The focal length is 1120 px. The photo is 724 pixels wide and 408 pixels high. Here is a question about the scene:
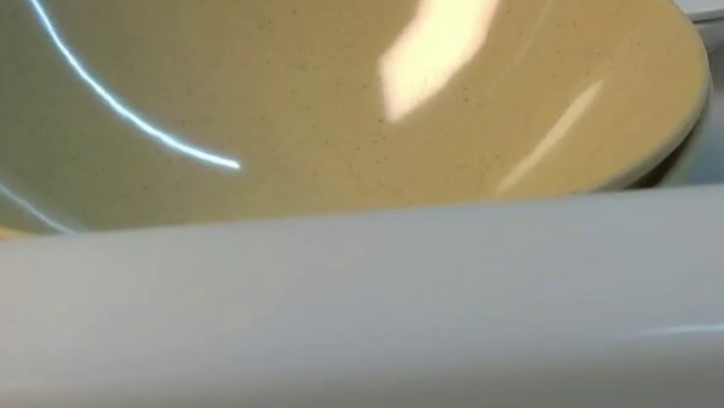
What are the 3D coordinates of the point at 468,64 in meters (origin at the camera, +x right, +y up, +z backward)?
(0.034, 0.045, -0.362)

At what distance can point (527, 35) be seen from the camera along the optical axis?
0.351 metres

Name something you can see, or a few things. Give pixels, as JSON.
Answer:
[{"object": "large white box", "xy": [375, 325]}]

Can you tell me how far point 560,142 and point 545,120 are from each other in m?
0.013

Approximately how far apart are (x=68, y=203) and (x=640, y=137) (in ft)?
0.521

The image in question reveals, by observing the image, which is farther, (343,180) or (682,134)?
(343,180)

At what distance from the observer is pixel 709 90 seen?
0.860 ft

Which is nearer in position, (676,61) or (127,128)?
(676,61)

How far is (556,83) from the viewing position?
33.5 centimetres

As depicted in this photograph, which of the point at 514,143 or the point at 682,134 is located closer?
the point at 682,134

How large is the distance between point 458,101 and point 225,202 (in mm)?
80

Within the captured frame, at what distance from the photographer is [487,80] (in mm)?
355

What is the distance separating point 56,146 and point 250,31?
79 mm

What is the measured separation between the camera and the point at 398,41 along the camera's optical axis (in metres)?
0.374

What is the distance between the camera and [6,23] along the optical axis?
0.331 metres

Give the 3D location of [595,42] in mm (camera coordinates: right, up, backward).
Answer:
(68, 47, -330)

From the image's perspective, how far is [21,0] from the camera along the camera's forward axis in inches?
13.35

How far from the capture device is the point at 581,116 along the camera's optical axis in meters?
0.319
